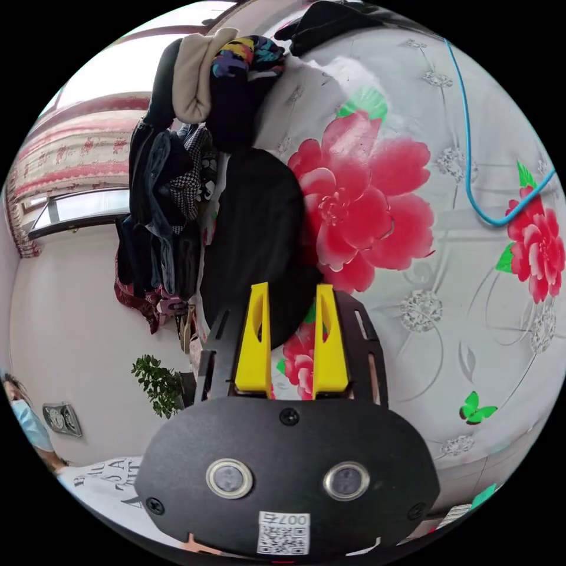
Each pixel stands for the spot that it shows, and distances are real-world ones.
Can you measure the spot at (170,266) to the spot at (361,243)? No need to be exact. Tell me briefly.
roughly 0.83 metres

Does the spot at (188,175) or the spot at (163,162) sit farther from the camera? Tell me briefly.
The spot at (188,175) is deeper.

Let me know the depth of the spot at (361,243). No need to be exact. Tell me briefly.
0.14 metres, roughly.

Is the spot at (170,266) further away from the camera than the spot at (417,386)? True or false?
True.

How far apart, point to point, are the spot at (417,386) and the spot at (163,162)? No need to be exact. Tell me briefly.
roughly 0.66 metres

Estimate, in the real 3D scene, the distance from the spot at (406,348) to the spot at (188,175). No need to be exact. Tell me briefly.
Approximately 0.62 metres.

